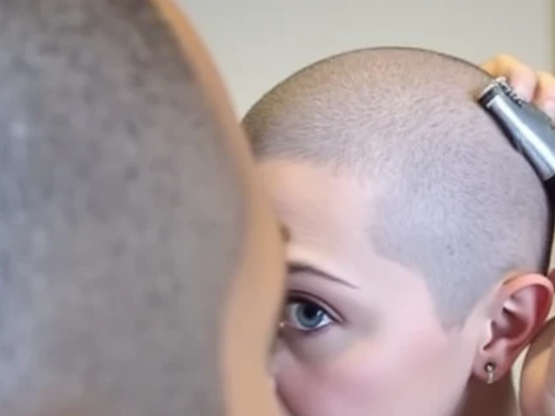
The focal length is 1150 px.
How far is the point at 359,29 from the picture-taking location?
1.85m

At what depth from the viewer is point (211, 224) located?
1.26 feet

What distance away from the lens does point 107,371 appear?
35 centimetres

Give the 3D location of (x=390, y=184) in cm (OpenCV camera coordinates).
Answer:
(8, -2, 79)

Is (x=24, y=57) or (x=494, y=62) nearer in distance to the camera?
(x=24, y=57)

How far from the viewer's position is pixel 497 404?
87 cm

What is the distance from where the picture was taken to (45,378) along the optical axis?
1.10ft

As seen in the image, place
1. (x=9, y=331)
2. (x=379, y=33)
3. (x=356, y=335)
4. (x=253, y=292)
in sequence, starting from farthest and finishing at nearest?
(x=379, y=33), (x=356, y=335), (x=253, y=292), (x=9, y=331)

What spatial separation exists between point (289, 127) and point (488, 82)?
15cm

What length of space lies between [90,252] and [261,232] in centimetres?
9

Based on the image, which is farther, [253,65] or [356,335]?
[253,65]

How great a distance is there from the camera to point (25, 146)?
33cm

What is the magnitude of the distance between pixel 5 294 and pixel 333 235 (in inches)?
18.2

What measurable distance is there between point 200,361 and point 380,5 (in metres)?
1.50

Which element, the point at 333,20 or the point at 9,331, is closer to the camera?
the point at 9,331

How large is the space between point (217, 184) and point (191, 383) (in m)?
0.07

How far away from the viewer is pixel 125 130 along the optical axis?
360mm

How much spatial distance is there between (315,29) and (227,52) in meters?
0.17

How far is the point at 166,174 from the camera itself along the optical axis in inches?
14.5

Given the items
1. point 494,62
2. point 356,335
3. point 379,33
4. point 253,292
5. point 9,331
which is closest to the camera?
point 9,331

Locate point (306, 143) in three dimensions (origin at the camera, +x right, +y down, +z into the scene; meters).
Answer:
(0.02, -0.04, 0.80)

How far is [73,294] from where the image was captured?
339 millimetres

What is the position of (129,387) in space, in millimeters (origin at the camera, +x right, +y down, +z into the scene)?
(-45, 55, 353)
